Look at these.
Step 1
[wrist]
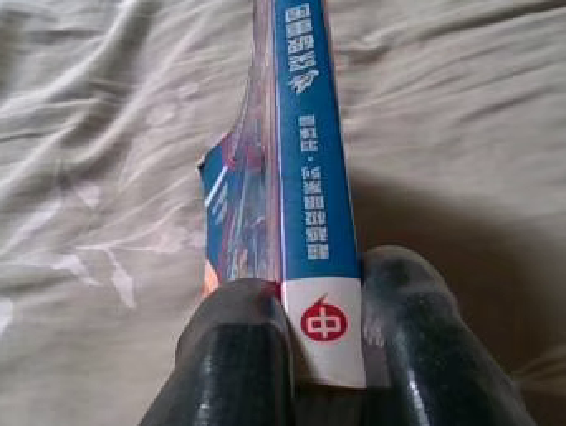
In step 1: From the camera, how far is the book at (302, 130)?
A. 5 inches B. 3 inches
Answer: A.
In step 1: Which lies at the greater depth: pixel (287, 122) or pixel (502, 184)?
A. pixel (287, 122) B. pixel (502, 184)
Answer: B.
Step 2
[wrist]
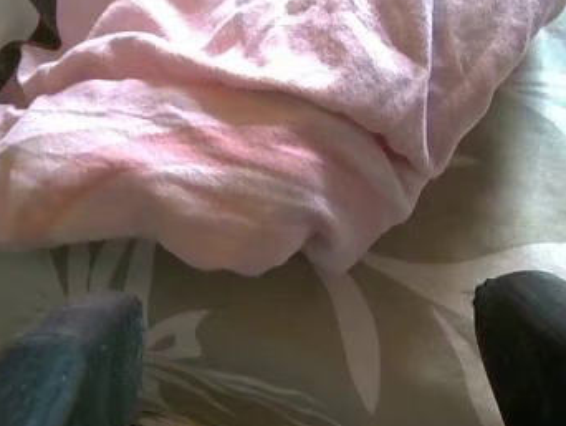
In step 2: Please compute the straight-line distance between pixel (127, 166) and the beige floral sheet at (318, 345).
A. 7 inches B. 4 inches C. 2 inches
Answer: B.
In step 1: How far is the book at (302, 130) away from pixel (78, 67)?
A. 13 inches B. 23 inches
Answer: A.
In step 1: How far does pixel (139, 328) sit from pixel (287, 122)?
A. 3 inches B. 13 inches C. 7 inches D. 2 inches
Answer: C.
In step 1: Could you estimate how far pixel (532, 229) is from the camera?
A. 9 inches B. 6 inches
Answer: A.
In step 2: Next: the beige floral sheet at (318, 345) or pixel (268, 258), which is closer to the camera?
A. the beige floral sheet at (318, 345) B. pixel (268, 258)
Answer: B.
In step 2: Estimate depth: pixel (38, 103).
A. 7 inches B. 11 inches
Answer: A.
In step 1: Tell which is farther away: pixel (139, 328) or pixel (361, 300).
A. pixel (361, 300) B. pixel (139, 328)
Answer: B.
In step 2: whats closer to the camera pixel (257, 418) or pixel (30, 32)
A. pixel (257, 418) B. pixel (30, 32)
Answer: B.
